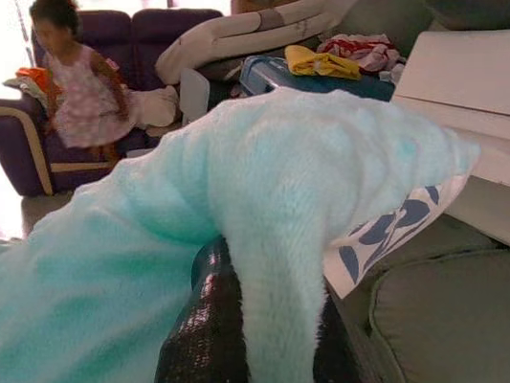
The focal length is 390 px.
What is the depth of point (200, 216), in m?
0.103
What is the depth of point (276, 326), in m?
0.060
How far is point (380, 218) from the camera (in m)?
0.125
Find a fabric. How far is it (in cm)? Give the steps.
Location: (304, 61)
Edges: (286, 59), (358, 65)
Size in the image = √((358 − 286)² + (65 − 59)²) = 72 px
Real size ≈ 17.1 cm
Distance = focal length × real size / size in the image = 390 × 17.1 / 72 = 92.6 cm
